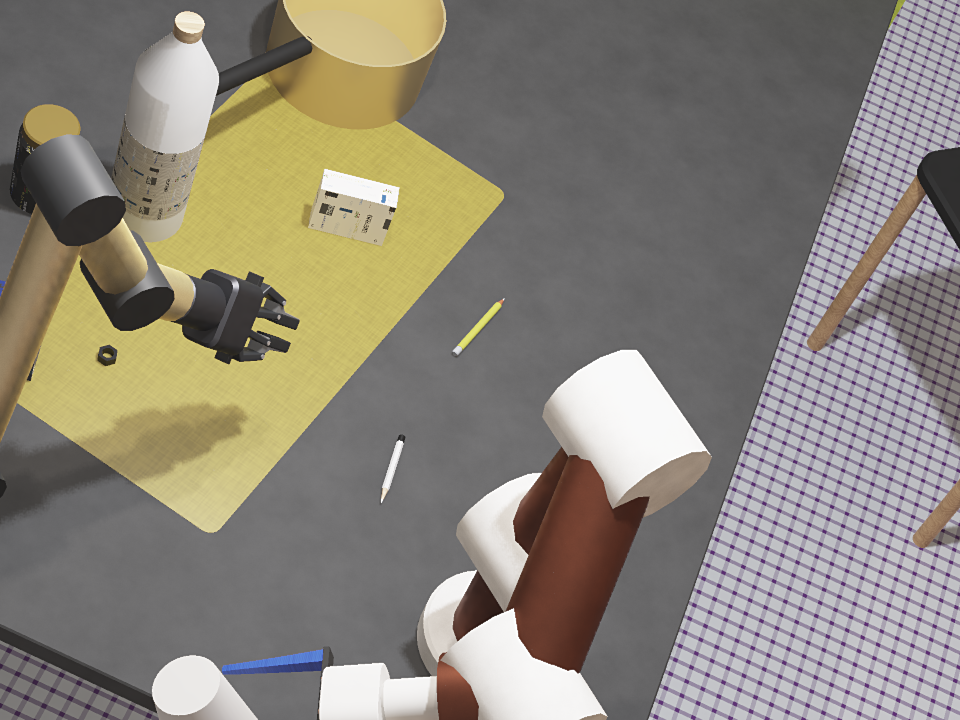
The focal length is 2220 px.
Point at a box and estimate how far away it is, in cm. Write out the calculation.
Position in the image: (353, 207)
Edges: (315, 198), (392, 217)
Size in pixels = sqrt((392 - 315)^2 + (217 - 198)^2) = 79 px
True size ≈ 9.1 cm
Distance from the camera = focal length * true size / size in pixels = 2220 * 9.1 / 79 = 255.7 cm
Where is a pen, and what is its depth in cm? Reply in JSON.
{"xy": [477, 328], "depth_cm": 253.3}
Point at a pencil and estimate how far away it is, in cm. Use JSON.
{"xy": [392, 466], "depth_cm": 239.3}
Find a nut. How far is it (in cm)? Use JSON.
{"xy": [109, 351], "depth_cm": 238.3}
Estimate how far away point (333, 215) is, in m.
2.539
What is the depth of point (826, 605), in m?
3.341
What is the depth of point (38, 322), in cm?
195.4
